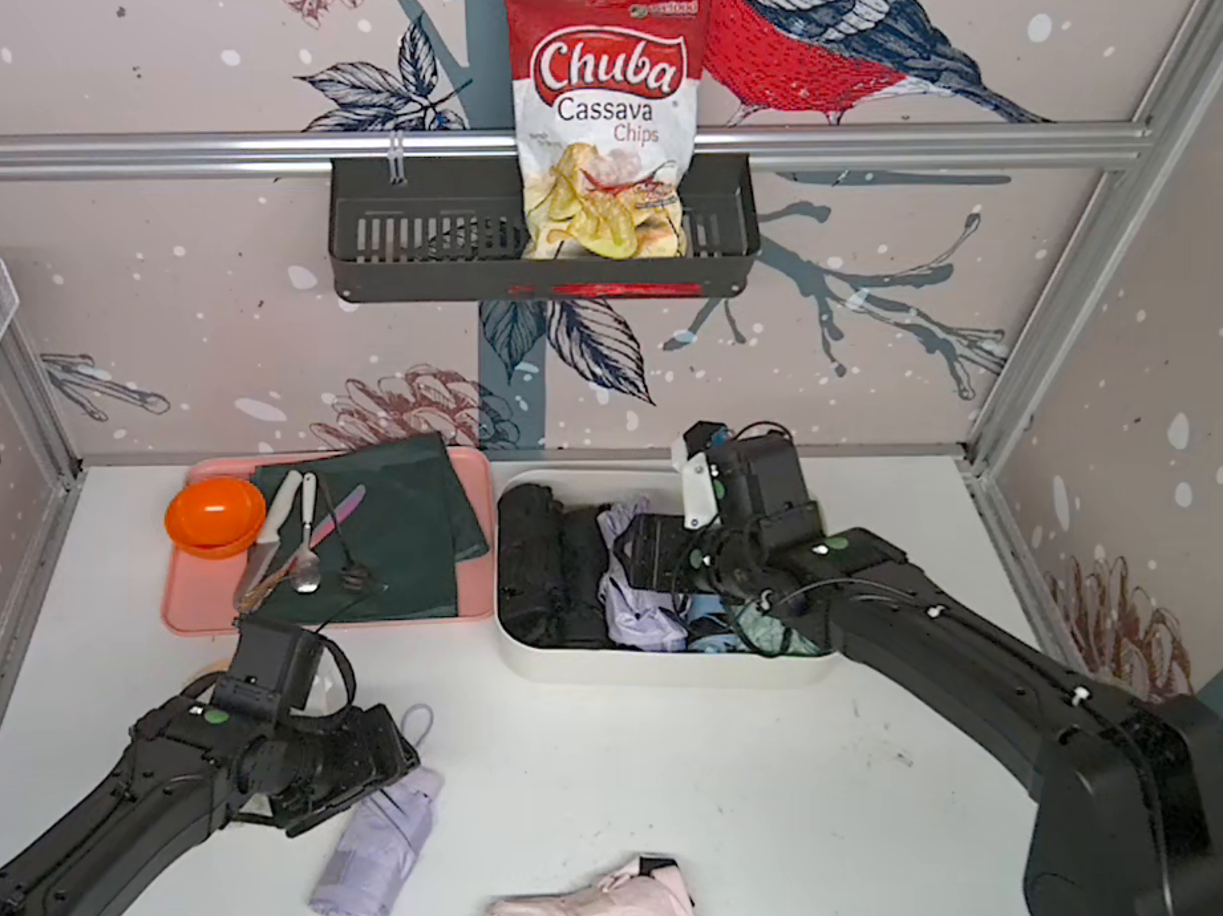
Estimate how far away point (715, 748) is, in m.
0.974
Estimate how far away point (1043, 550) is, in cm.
117.2
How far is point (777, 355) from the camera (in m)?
1.195
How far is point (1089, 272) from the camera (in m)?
1.038
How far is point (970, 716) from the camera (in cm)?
55.2
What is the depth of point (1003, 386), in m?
1.198
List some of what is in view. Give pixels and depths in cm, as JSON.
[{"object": "black sleeved umbrella", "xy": [529, 515], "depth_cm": 104.0}, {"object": "dark metal spoon", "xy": [353, 575], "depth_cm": 109.4}, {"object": "pink folded umbrella", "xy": [644, 912], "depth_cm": 81.4}, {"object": "pink plastic tray", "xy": [233, 466], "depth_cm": 122.1}, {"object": "white handled knife", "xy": [264, 548], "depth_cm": 113.4}, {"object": "white handled silver spoon", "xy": [306, 570], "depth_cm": 111.8}]
